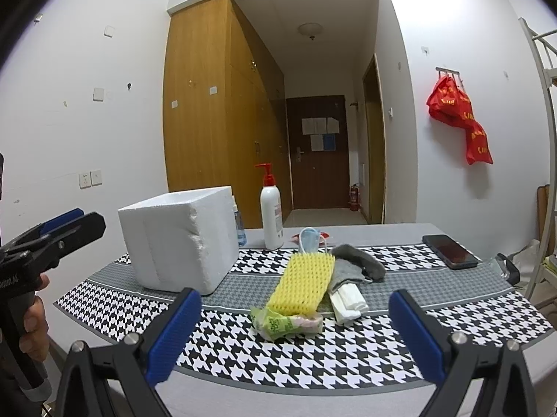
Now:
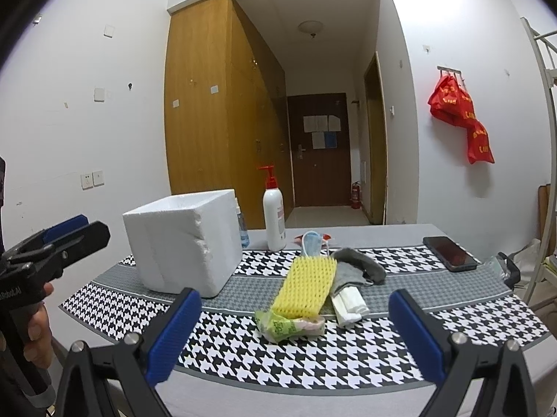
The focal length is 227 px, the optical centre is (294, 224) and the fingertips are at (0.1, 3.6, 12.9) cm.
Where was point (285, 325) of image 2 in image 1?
[281, 322]
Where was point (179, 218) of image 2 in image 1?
[175, 213]
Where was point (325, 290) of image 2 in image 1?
[323, 286]
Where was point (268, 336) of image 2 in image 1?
[264, 334]
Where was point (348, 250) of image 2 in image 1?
[346, 246]
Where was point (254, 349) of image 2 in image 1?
[249, 347]
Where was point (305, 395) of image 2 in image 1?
[304, 395]
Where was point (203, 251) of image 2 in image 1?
[198, 247]
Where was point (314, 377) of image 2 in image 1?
[312, 376]
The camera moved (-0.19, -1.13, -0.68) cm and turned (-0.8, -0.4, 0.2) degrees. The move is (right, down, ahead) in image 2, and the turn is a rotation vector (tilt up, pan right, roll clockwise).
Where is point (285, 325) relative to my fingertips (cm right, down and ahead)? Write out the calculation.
Same point in image 1: (281, 322)
Lens distortion: small
Without the rotation = (281, 322) rotated by (0.8, 0.4, -0.2) degrees = (283, 318)
Parallax in y = 318 - 325 = -7 px, too small to triangulate
Depth ≈ 25.2 cm
Right of the camera ≈ -1.1 cm
Down from the camera ≈ 12.1 cm
Offset = (right, down, depth) - fingertips = (-1.1, 12.1, 25.2) - (0.1, 3.6, 12.9) = (-1.2, 8.5, 12.3) cm
Between the fingers? no
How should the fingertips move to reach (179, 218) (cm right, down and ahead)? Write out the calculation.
Same point in image 1: (175, 213)
Lens distortion: too large to triangulate
Depth ≈ 31.9 cm
Right of the camera ≈ -17.7 cm
Down from the camera ≈ -0.9 cm
Offset = (right, down, depth) - fingertips = (-17.7, -0.9, 31.9) - (0.1, 3.6, 12.9) = (-17.8, -4.5, 19.0) cm
Between the fingers? no
